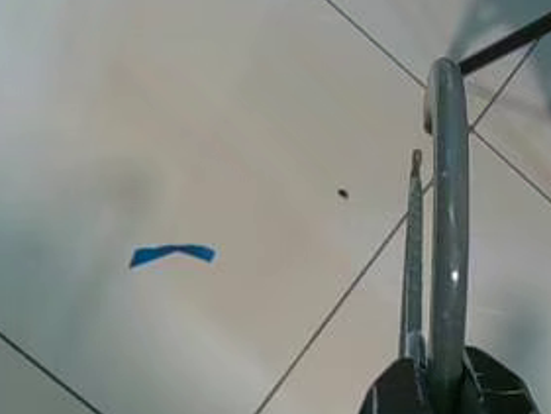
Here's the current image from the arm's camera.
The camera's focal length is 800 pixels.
- I'd like the distance from the camera to the surface at (112, 28).
- 905 mm, roughly.
- What's the distance to the surface at (400, 16) from the camera position?
- Looks like 1045 mm.
- Compute the depth of the surface at (324, 26) in camera coordinates.
- Looks like 996 mm.
- For this image, determine the depth of the surface at (338, 69).
- Estimated at 978 mm.
